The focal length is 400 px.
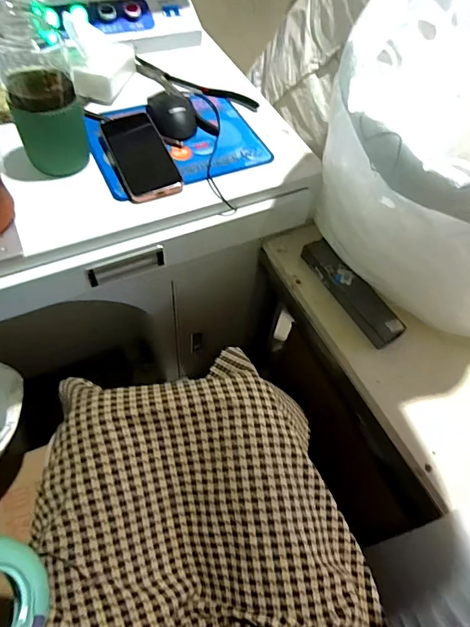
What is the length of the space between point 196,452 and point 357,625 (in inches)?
9.35

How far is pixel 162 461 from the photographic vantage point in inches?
18.56

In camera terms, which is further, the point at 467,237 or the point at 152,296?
the point at 152,296

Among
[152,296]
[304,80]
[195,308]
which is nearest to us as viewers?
[152,296]

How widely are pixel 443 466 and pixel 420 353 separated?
157 mm

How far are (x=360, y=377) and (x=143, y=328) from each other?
2.232 feet

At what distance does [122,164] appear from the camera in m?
0.561

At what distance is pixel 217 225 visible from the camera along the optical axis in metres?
0.591

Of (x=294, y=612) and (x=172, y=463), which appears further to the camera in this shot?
(x=172, y=463)

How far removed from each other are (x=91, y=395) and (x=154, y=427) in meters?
0.087

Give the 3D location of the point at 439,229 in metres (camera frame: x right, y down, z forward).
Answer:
(0.202, -0.083, 0.399)

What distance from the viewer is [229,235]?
614 millimetres

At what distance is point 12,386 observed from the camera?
2.387 feet

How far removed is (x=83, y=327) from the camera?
3.339 ft

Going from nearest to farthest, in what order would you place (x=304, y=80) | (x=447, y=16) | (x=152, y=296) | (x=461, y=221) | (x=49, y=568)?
1. (x=461, y=221)
2. (x=49, y=568)
3. (x=447, y=16)
4. (x=152, y=296)
5. (x=304, y=80)

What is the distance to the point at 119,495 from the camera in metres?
0.435

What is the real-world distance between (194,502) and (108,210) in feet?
1.258

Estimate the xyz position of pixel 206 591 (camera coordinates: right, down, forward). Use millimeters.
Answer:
(-31, 309, 448)

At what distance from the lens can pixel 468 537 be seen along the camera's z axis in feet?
1.543

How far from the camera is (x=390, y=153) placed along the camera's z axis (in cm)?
36.7

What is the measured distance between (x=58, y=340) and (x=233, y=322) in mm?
448

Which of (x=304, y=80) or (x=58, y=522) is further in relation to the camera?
(x=304, y=80)

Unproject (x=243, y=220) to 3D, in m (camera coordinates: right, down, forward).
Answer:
(0.013, -0.139, 0.604)
